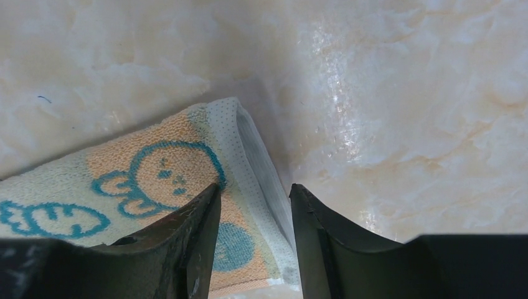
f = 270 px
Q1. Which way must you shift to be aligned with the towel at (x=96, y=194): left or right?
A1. Left, I think.

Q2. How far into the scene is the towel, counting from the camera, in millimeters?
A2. Around 158 millimetres.

